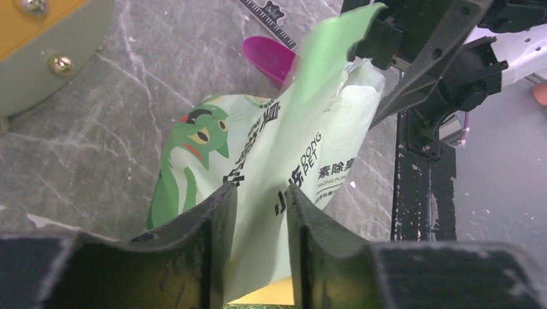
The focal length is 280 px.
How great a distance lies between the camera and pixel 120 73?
371mm

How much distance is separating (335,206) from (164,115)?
0.876ft

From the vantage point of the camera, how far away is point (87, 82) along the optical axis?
0.352 m

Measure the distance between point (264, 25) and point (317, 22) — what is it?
0.119 metres

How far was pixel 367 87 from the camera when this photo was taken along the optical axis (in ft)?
0.641

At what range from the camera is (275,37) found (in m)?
0.488

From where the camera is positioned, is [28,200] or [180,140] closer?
[180,140]

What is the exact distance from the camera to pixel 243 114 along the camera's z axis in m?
0.282

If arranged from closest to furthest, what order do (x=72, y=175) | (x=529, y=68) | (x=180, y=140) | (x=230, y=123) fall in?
1. (x=180, y=140)
2. (x=230, y=123)
3. (x=72, y=175)
4. (x=529, y=68)

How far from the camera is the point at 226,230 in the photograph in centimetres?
12.6

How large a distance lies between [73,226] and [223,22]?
36.8 centimetres

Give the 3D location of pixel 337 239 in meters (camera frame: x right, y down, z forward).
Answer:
(0.018, 0.023, 0.077)

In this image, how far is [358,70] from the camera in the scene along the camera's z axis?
20.2cm

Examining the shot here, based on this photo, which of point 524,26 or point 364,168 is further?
point 364,168

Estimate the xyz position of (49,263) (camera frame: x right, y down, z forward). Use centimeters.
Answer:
(-2.6, 1.3, 3.3)

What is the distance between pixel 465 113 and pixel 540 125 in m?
0.257

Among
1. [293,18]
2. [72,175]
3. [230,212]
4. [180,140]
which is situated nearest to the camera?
[230,212]

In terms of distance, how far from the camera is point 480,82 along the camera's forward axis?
1.341ft

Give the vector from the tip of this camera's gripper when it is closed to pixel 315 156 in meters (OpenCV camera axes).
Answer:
(0.034, -0.017, 0.036)

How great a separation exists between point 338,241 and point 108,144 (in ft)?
1.106

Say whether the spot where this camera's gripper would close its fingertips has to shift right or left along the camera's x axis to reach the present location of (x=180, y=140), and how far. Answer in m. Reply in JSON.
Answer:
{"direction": "left", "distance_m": 0.077}

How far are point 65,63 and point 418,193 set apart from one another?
51.3 centimetres

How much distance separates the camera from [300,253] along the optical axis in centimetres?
9.4

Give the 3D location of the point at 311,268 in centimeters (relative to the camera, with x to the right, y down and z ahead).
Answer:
(1.0, 2.9, 7.2)

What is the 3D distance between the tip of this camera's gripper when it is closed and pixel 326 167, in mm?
87

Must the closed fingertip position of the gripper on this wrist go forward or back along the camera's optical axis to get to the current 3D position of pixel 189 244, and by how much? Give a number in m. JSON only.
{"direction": "back", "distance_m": 0.076}
